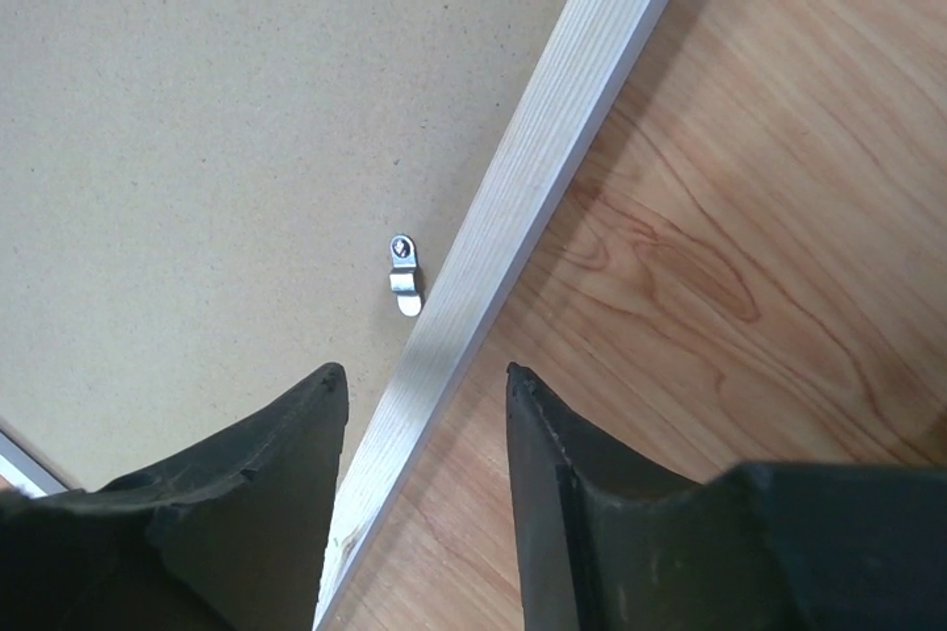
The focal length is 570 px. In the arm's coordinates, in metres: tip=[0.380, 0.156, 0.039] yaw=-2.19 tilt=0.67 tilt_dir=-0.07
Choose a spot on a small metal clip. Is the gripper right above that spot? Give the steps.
Small metal clip: at (403, 249)
Spot straight below the gripper: (437, 363)
Error right in the picture ≈ -0.013 m
Error up in the picture ≈ 0.030 m
Picture right, in the arm's axes = (cos(yaw), sin(yaw)) = (cos(-2.19), sin(-2.19)) = (-0.580, -0.814)
Picture up, in the arm's axes = (-sin(yaw), cos(yaw)) = (0.814, -0.580)
Move = error right × picture right + error up × picture up = -0.013 × (-0.580, -0.814) + 0.030 × (0.814, -0.580) = (0.032, -0.007) m
New position = tip + move = (0.380, 0.156) + (0.032, -0.007) = (0.412, 0.149) m
Distance to move = √(0.032² + (-0.007)²) = 0.033 m
Lined up (within 0.02 m)? 0.033 ≥ 0.02, so no
